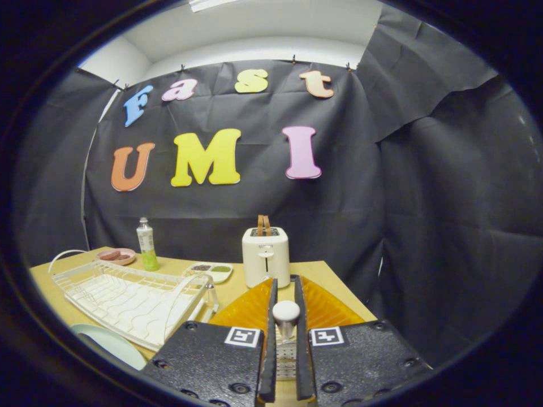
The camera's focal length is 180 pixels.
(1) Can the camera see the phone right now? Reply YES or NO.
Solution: NO.
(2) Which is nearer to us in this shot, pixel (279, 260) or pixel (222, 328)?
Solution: pixel (222, 328)
